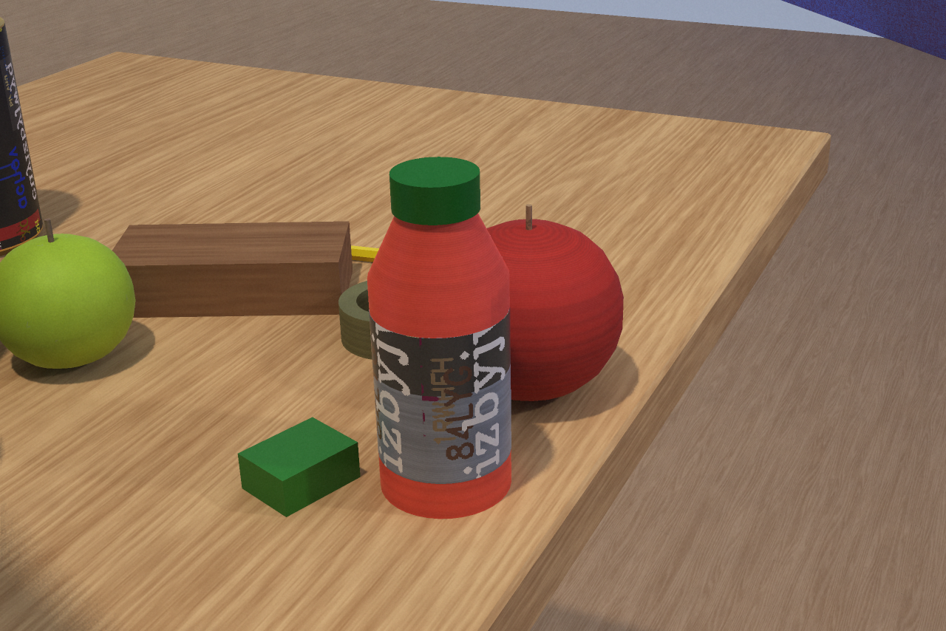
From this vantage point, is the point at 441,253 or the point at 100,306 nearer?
the point at 441,253

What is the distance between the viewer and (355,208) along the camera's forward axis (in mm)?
715

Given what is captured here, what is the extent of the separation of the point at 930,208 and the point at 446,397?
2869 mm

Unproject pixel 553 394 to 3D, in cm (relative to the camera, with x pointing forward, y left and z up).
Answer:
(49.2, -3.2, -3.1)

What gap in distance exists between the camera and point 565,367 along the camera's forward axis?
48.0 cm

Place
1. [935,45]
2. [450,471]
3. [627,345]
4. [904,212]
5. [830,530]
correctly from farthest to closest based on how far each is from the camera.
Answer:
[935,45]
[904,212]
[830,530]
[627,345]
[450,471]

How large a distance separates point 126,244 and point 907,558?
59.10 inches

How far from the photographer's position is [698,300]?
1.954 ft

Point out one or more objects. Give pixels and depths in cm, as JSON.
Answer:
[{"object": "bottle", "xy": [440, 346], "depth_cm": 40.9}]

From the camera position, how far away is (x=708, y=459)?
2.05 metres

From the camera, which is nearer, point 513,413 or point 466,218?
point 466,218

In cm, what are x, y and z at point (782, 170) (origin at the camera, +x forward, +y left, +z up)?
(75.7, -19.0, 8.9)

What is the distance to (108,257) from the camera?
53.5cm

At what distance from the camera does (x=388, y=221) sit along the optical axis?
69.6 cm

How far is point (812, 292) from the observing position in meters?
2.62

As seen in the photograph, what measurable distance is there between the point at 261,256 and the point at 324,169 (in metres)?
0.20

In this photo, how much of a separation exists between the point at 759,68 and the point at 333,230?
12.621ft

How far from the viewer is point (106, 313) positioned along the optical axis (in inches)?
20.68
